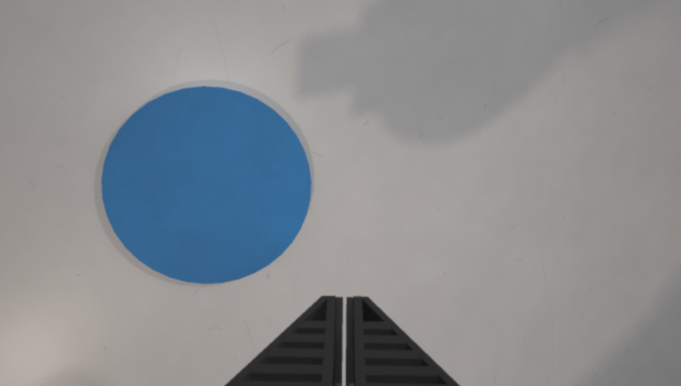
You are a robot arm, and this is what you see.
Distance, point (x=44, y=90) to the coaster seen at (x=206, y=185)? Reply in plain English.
I get 73 millimetres.
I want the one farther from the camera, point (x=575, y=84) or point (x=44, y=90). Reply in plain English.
Point (x=575, y=84) lies farther out.
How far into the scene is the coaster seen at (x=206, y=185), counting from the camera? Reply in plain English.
Looks like 197 millimetres.
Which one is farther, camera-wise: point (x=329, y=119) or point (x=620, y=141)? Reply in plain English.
Point (x=620, y=141) sits farther back.
